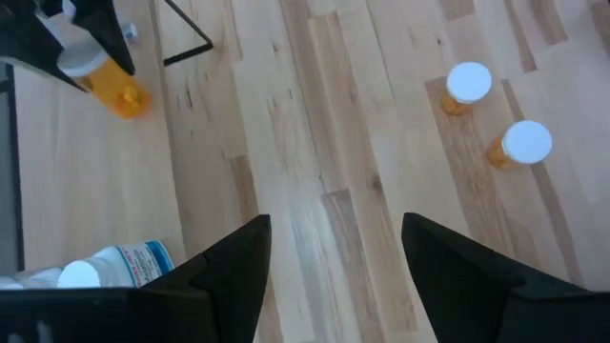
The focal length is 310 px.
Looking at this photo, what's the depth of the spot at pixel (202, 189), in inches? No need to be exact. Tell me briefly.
The z-distance from the camera to the spot at pixel (202, 189) is 18 in.

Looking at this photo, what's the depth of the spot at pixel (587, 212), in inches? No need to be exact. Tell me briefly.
The z-distance from the camera to the spot at pixel (587, 212) is 14 in.

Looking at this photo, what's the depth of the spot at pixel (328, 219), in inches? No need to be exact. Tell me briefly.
The z-distance from the camera to the spot at pixel (328, 219) is 16 in.

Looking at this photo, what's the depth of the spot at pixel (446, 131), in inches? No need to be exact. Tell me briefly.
The z-distance from the camera to the spot at pixel (446, 131) is 16 in.

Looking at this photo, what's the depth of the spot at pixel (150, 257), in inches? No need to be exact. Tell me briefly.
The z-distance from the camera to the spot at pixel (150, 257) is 11 in.

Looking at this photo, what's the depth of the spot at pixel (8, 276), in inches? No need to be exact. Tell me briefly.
The z-distance from the camera to the spot at pixel (8, 276) is 11 in.

